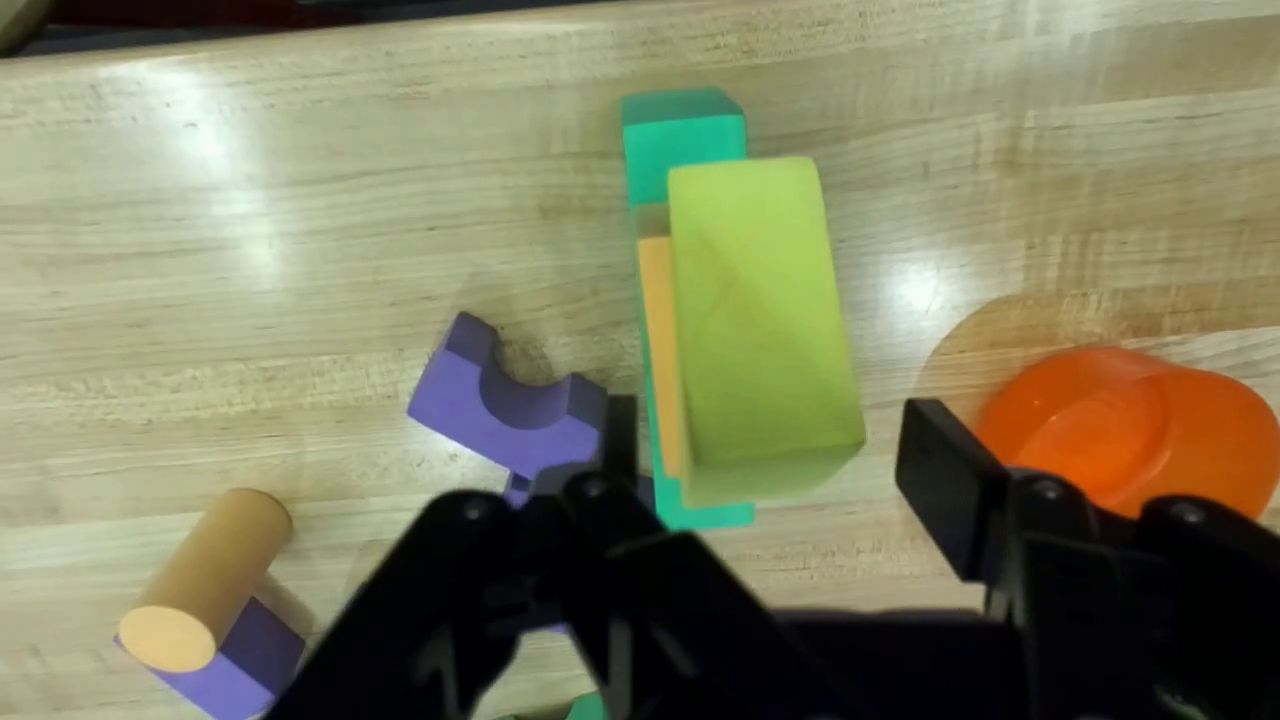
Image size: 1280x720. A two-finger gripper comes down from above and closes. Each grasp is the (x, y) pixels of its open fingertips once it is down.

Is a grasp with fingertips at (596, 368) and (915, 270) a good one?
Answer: Yes

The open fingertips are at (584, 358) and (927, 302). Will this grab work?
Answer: Yes

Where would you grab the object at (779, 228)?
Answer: [[629, 351], [881, 319]]

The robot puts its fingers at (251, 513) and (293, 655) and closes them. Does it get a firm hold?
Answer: No

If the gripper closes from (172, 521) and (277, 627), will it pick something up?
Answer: Yes

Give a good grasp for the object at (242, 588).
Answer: [[138, 555], [267, 615]]

